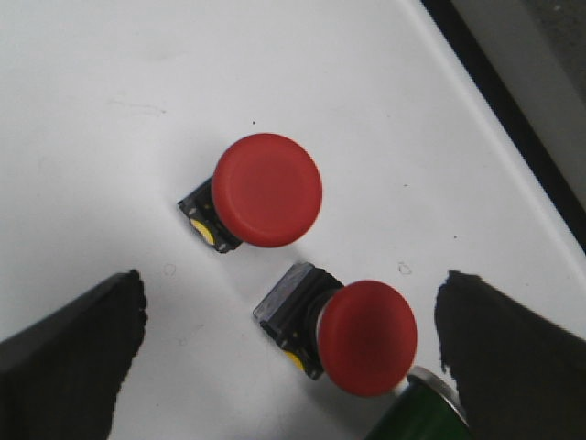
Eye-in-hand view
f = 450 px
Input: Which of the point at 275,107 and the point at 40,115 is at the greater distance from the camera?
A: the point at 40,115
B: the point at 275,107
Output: B: the point at 275,107
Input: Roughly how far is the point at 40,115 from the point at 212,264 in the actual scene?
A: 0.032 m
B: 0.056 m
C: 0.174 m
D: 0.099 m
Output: D: 0.099 m
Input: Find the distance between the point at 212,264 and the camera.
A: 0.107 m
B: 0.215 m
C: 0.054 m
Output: B: 0.215 m
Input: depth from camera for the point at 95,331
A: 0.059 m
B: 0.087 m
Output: B: 0.087 m
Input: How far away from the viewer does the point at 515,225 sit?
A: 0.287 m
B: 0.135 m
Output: A: 0.287 m
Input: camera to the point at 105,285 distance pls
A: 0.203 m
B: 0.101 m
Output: B: 0.101 m
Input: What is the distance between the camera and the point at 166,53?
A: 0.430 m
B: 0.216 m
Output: B: 0.216 m
